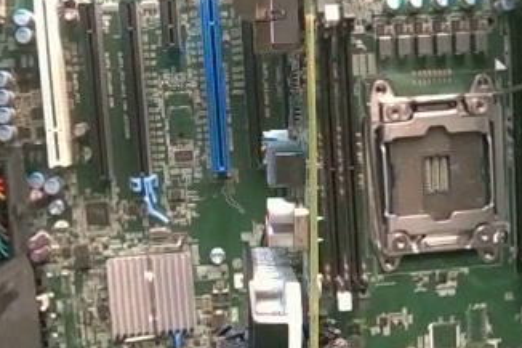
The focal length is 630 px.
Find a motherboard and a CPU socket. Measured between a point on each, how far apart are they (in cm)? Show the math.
Motherboard: at (160, 132), depth ≈ 33.2 cm
CPU socket: at (437, 182), depth ≈ 34.1 cm
Difference across the image ≈ 15.1 cm
Depth difference = 34.1 − 33.2 = 0.9 cm
Straight-line distance = √(difference across the image² + depth difference²) = √(15.1² + 0.9²) = 15.1 cm
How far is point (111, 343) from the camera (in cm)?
33.9
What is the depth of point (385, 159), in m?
0.34
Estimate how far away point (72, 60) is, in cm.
32.6
